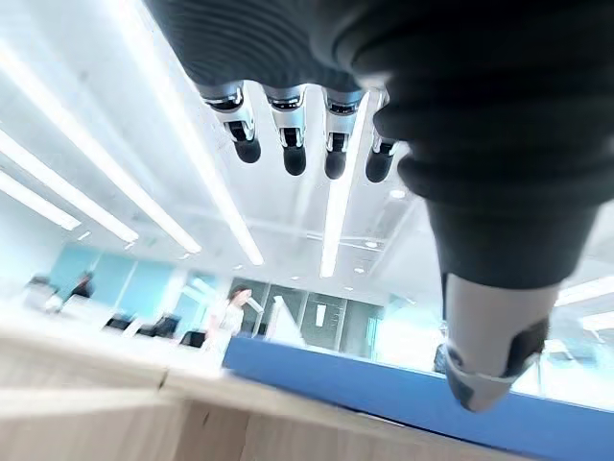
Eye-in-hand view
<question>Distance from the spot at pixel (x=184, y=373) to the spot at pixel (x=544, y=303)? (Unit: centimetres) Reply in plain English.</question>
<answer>Straight-line distance, the spot at pixel (x=544, y=303) to the spot at pixel (x=184, y=373): 26.5 centimetres.</answer>
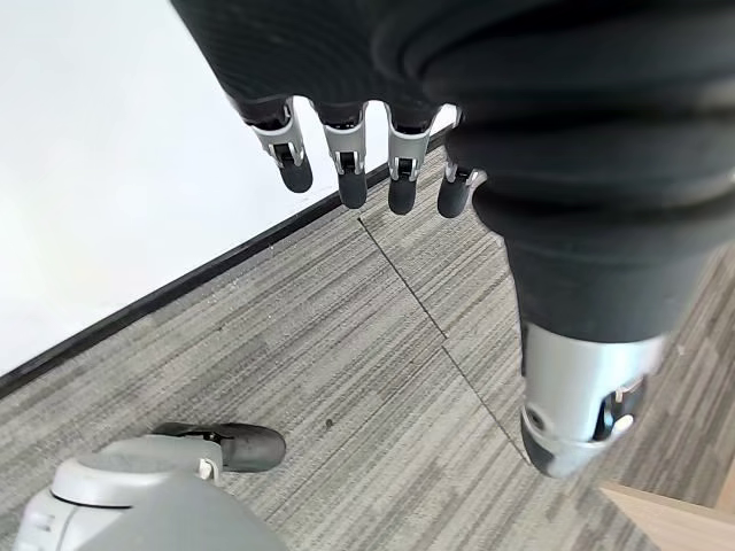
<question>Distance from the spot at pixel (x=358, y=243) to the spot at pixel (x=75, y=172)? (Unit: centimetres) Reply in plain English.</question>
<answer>Straight-line distance, the spot at pixel (x=75, y=172) to the spot at pixel (x=358, y=243): 42.3 centimetres.</answer>
